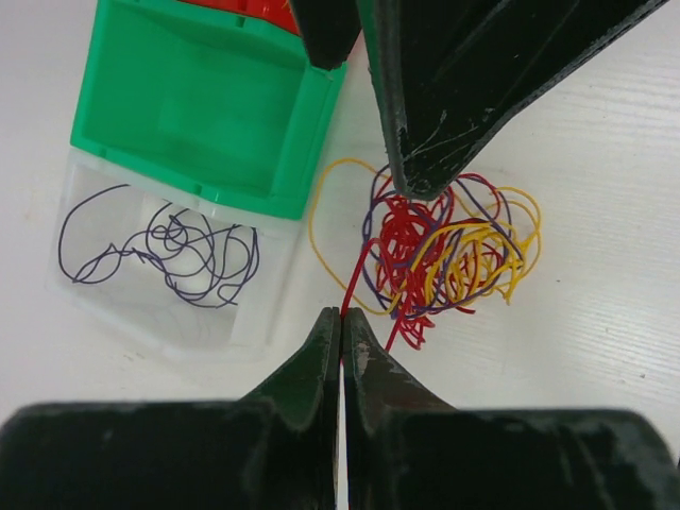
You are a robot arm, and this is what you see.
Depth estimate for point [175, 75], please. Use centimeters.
40.1 cm
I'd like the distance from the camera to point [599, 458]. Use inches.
1.2 in
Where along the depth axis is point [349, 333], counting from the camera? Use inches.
4.5 in
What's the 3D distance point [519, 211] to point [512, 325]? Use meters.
0.081 m
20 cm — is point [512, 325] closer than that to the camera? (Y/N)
N
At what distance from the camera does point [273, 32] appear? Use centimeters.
29.3 cm
